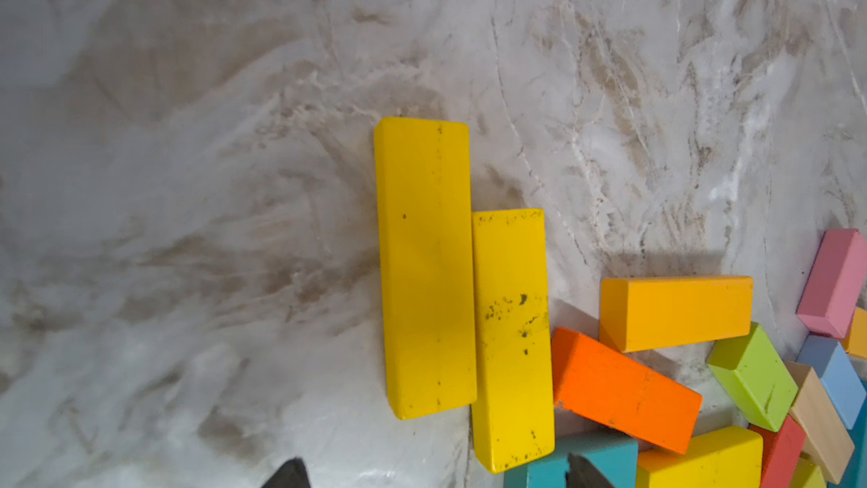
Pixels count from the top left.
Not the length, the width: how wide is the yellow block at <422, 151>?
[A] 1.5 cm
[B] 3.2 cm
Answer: B
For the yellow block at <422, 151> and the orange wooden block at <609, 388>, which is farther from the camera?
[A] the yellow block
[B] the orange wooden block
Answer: B
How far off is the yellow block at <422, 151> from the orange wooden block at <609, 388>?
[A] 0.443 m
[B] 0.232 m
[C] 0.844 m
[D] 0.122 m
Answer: D
